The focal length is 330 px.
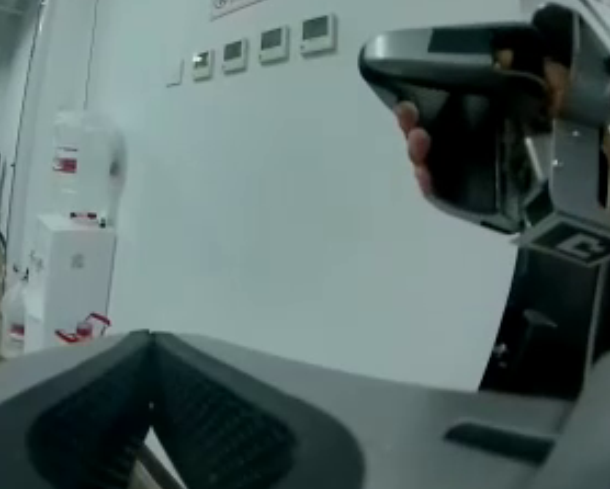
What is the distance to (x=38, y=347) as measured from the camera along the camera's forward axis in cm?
107.9

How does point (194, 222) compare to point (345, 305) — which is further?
point (194, 222)

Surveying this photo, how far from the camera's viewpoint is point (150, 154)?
1.078 metres

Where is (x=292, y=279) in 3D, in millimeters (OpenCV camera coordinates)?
(-26, 80, 805)

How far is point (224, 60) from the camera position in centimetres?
86.5

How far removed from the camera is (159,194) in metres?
1.059

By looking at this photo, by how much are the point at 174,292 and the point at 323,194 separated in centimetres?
58.8

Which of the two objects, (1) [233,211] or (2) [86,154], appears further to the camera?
(2) [86,154]

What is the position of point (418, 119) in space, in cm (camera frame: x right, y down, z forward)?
(7.0, -6.9, 20.1)

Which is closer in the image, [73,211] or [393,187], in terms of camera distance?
[393,187]

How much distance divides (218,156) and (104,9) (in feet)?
4.304

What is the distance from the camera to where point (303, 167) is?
2.541ft

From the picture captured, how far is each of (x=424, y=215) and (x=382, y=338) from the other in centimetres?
24.0

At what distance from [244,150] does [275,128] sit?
0.108m

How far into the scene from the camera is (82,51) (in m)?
1.385

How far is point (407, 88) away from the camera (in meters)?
0.191

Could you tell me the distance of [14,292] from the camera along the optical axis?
1.207 m
